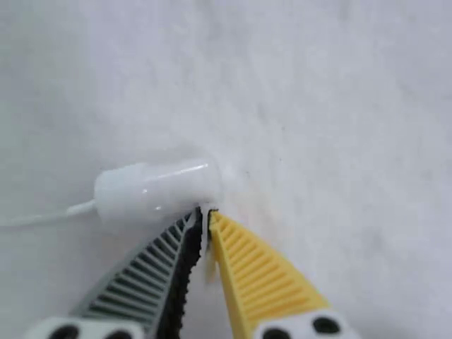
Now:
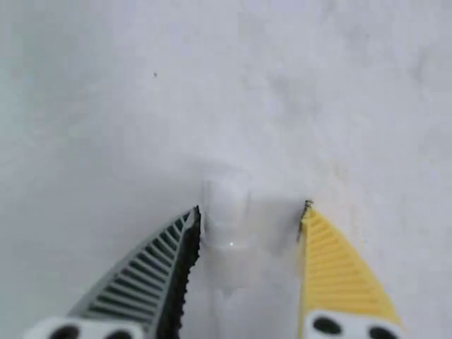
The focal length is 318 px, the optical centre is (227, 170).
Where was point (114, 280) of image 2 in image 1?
on the gripper
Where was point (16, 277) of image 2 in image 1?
out of view
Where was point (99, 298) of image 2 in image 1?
on the gripper
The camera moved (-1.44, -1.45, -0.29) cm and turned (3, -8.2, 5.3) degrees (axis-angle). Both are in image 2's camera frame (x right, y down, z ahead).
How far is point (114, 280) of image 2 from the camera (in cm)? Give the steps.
In image 1: it moves with the camera, so can't triangulate
Depth by eye ≈ 9.1 cm
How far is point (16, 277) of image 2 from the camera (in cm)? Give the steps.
In image 1: out of view, so can't triangulate
Depth by eye ≈ 18.0 cm
